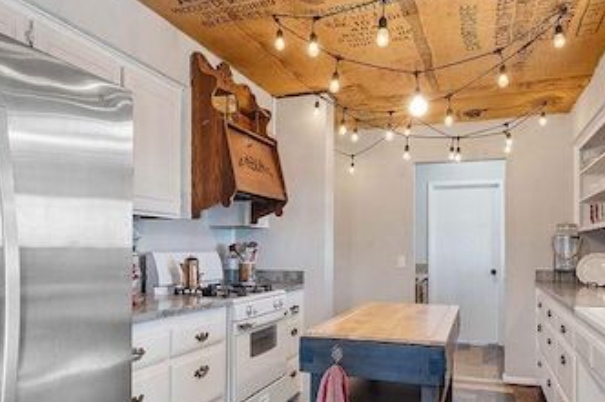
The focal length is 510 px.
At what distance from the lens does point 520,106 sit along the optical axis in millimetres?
4517

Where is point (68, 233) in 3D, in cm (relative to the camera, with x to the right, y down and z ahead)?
(-69, 10, 151)

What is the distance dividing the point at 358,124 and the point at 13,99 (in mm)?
4060

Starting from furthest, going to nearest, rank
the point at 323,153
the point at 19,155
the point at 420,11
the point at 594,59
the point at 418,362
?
the point at 323,153
the point at 594,59
the point at 420,11
the point at 418,362
the point at 19,155

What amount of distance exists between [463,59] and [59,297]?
2.97 meters

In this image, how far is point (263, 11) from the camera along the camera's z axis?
9.52 ft

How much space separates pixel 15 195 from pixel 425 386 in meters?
1.48

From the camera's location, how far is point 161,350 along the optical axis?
223 centimetres

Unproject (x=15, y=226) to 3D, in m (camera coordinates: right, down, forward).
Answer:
(-0.73, 0.07, 1.31)

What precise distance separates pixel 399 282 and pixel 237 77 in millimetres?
2597

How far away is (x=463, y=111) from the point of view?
470 centimetres

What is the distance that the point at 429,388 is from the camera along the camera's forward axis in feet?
5.99

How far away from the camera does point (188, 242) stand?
364cm

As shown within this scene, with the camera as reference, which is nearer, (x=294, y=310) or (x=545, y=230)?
(x=294, y=310)

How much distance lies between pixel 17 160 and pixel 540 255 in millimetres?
4320

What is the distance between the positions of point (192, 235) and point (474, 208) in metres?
4.02

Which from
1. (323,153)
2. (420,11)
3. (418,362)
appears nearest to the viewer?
(418,362)

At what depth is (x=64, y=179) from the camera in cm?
153

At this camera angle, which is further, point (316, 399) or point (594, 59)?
point (594, 59)

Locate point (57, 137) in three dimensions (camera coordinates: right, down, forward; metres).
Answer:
(-0.71, -0.18, 1.53)

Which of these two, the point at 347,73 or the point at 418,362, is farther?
the point at 347,73

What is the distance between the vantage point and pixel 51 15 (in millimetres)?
2296

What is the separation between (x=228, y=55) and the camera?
3.56 meters
